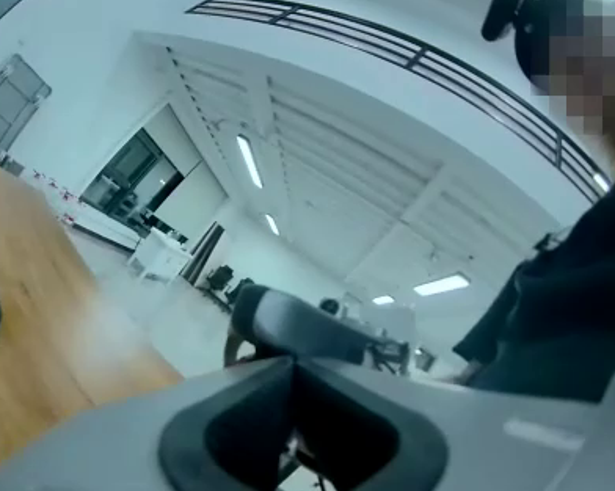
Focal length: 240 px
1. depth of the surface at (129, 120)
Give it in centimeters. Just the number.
244.9
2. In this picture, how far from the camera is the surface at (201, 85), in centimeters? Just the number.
259.3
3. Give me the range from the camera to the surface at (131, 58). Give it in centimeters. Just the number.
196.1
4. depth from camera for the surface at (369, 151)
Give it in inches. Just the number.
78.7
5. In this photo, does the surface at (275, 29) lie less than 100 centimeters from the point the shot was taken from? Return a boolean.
False
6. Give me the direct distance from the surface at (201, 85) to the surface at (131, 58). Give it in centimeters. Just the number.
97.0
